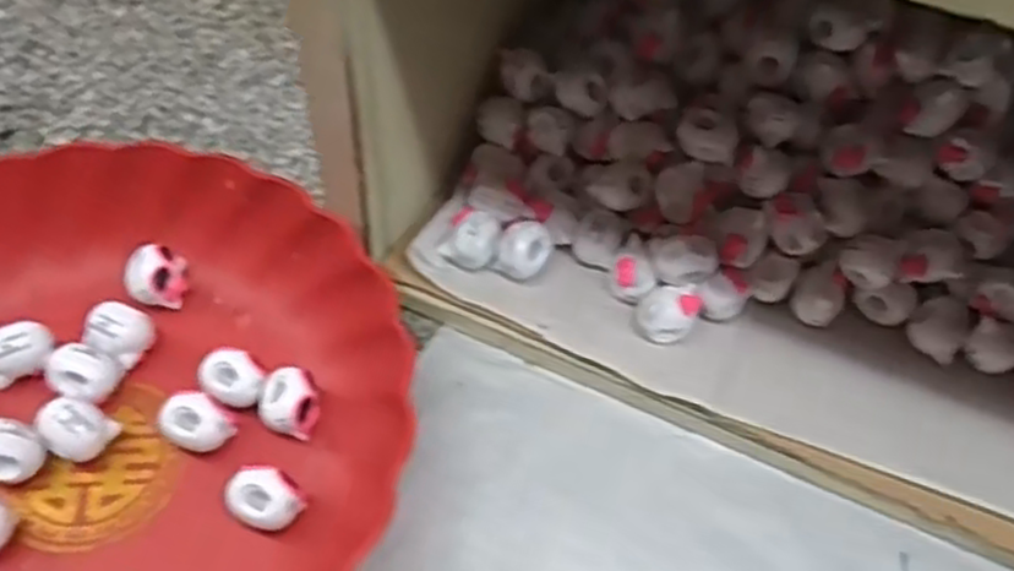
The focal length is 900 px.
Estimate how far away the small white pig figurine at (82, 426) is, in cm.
34.0
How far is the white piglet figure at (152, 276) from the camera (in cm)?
37.8
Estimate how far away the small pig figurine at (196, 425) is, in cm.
34.5
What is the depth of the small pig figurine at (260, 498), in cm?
32.8
